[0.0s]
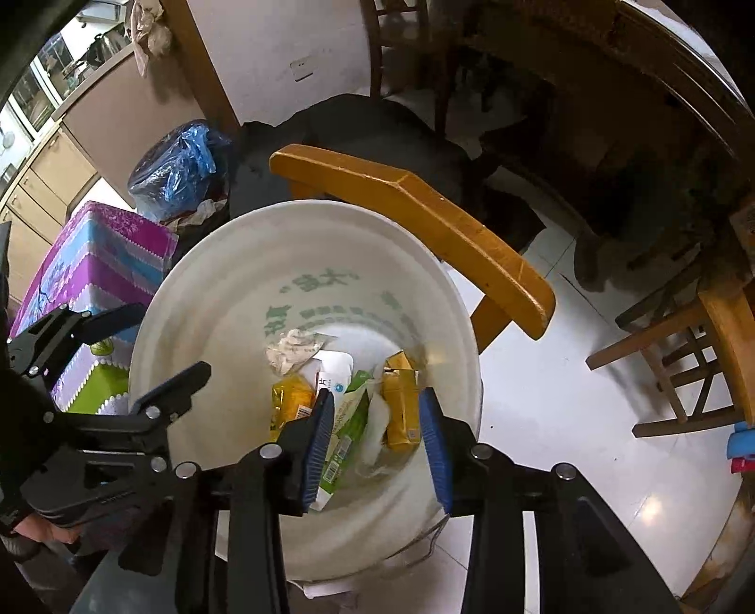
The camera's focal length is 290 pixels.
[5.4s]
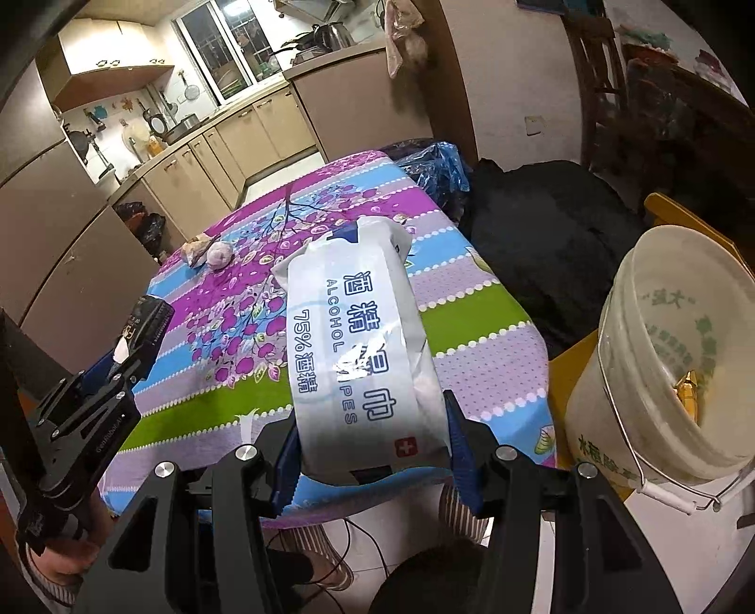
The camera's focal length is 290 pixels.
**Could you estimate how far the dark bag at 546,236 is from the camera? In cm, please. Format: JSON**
{"result_cm": 69.0}

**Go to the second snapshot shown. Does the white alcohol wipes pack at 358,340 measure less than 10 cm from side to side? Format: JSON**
{"result": true}

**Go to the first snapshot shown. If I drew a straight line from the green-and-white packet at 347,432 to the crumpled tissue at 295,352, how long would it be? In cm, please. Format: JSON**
{"result_cm": 11.9}

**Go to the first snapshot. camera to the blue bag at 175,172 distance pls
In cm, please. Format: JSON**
{"result_cm": 65.4}

